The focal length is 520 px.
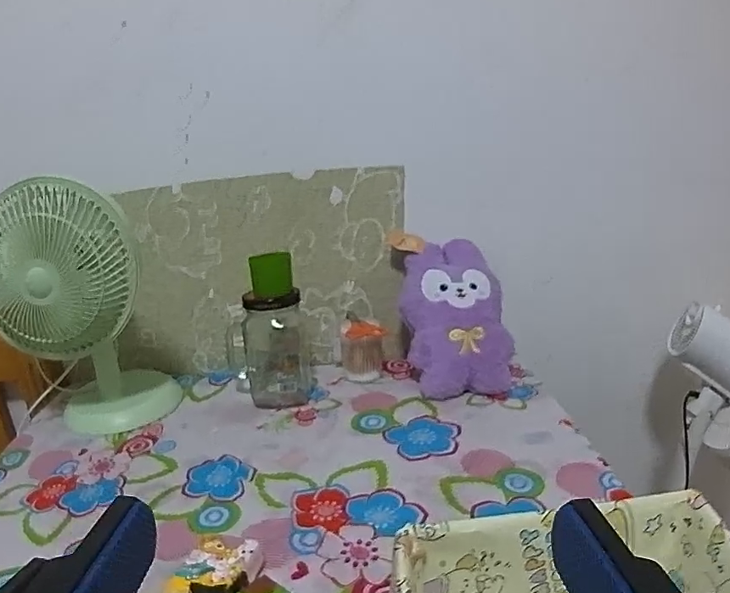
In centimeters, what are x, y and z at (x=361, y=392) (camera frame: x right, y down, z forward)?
(-0.5, 12.4, 66.8)

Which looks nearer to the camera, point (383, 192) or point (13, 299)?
point (13, 299)

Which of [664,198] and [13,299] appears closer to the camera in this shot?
[13,299]

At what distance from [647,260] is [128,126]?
0.821 meters

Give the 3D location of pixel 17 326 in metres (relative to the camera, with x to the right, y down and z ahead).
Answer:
(-0.394, 0.023, 0.500)

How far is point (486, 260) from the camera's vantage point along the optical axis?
754mm

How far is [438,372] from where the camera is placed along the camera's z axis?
0.629 meters

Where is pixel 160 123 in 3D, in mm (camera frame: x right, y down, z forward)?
(-284, -251, 674)

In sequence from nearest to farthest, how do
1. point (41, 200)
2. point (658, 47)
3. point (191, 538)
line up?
point (191, 538), point (41, 200), point (658, 47)

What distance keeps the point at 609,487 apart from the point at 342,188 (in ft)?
1.666

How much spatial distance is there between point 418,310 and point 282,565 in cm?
38.4

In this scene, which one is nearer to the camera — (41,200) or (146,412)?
(41,200)

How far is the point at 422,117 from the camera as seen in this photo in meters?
0.700

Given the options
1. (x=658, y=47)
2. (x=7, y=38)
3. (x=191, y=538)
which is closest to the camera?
(x=191, y=538)

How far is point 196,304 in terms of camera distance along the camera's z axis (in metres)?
0.743

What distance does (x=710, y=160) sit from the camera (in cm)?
73.3

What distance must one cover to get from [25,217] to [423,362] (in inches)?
19.65

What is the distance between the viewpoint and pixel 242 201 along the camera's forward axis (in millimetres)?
713

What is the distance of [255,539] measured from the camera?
39.4cm

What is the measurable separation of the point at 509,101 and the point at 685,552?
626 mm

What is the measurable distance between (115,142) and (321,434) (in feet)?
1.650

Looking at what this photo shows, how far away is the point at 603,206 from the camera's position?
29.31 inches

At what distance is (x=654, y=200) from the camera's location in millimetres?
746
